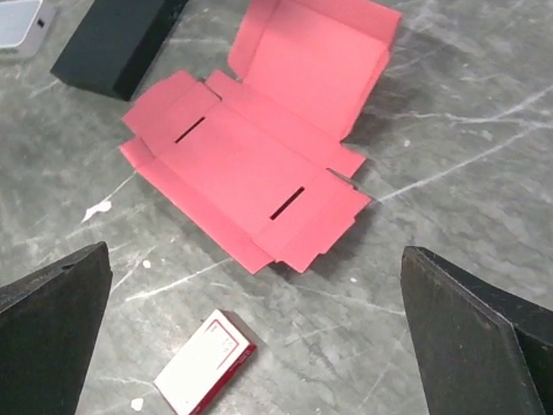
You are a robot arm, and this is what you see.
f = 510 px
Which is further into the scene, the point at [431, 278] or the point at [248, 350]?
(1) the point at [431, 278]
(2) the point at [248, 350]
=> 2
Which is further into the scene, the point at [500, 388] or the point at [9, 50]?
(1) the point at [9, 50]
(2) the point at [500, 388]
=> 1
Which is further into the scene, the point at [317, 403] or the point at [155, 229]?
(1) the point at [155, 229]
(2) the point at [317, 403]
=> 1
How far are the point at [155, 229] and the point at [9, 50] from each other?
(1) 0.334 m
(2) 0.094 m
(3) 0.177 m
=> 1
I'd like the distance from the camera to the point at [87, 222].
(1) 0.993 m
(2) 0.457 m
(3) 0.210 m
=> 2
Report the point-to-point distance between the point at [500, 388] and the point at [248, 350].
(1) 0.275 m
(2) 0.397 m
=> 1
